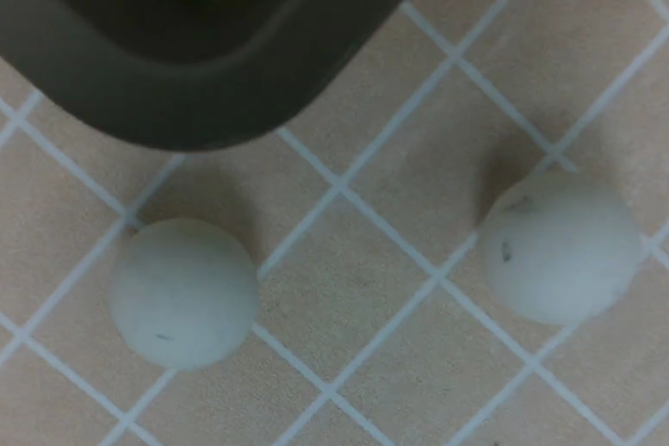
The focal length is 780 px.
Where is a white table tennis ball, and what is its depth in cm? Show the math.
Pixel: (182, 294)
Opposite edges: (115, 266), (252, 322)
Size in the image = √((252 − 115)² + (322 − 266)²) = 148 px
Physical size ≈ 3.7 cm
Depth = focal length × physical size ÷ size in the image = 780 × 3.7 ÷ 148 = 19.5 cm
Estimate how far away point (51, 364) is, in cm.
22.6
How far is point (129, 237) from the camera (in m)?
0.221
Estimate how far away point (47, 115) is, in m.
0.215
